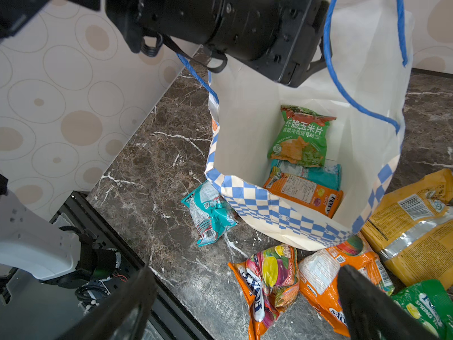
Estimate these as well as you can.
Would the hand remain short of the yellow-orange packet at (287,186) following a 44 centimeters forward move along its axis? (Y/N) N
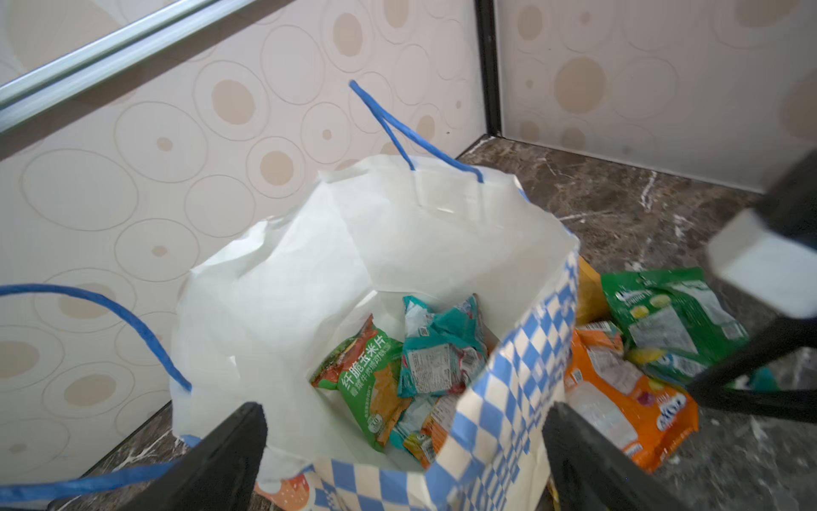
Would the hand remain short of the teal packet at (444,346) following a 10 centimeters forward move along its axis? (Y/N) Y
